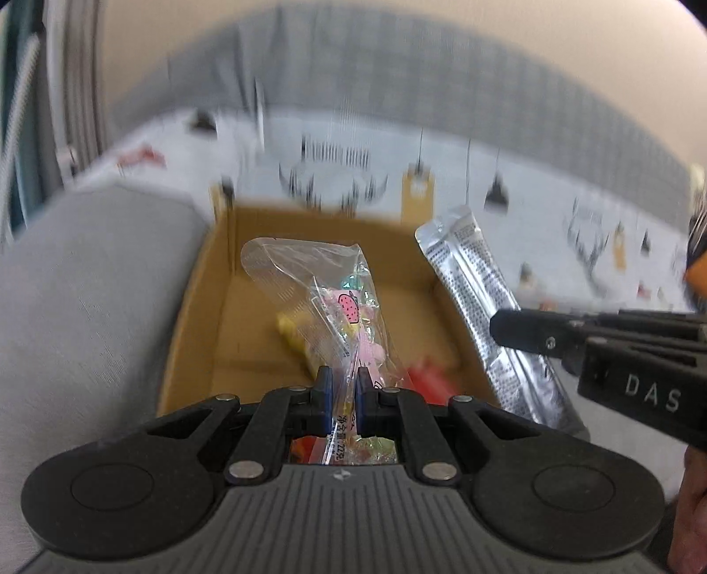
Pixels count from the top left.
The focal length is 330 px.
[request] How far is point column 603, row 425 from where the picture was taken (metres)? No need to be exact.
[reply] That's 0.34 metres.
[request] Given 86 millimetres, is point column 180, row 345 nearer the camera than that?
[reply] no
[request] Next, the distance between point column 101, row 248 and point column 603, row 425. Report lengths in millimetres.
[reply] Best guess: 617 millimetres.
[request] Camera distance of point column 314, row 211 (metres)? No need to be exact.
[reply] Depth: 0.35 metres.
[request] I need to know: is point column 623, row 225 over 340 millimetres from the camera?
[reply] yes
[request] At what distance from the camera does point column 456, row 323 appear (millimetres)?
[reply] Roughly 378 millimetres.
